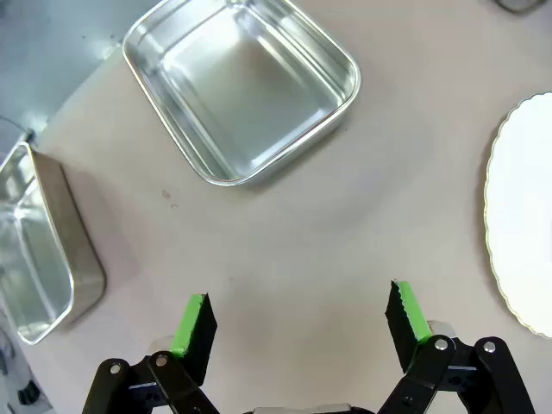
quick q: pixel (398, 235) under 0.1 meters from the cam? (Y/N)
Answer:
N
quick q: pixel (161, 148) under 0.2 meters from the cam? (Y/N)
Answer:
N
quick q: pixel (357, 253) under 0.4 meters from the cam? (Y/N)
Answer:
Y
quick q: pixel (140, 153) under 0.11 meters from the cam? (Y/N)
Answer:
N
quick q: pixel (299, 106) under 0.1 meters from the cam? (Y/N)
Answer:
N
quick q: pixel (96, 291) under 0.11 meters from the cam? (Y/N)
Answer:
N
